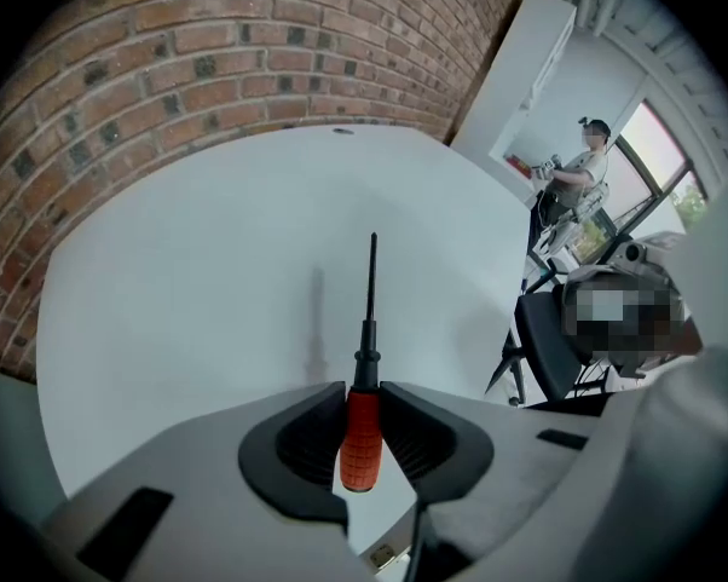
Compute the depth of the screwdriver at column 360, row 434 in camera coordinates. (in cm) I'd say 8.3 centimetres.
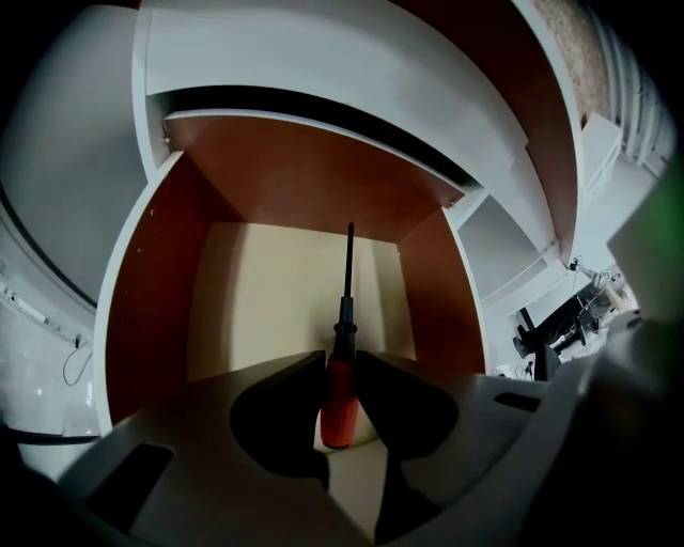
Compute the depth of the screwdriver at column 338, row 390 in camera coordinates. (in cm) I'd say 9.2 centimetres.
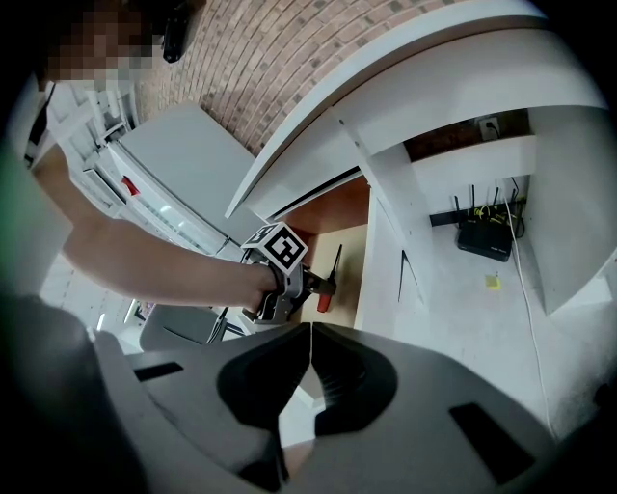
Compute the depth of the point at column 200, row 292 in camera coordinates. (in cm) I'd say 16.4 centimetres.
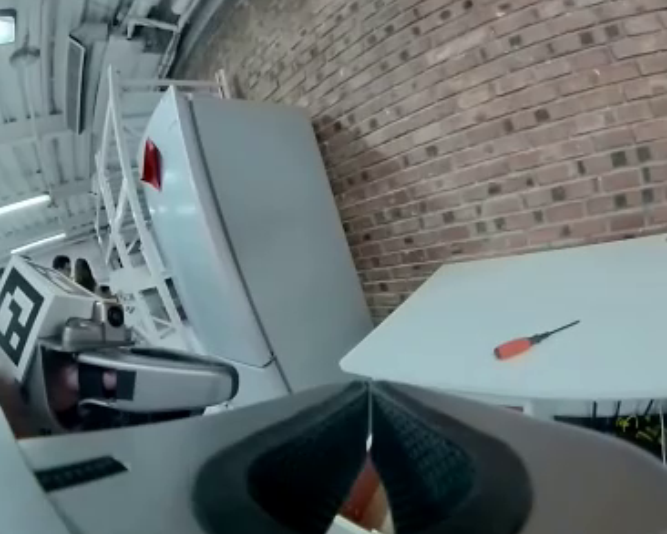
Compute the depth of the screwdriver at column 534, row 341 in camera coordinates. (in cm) I'd say 36.9 centimetres.
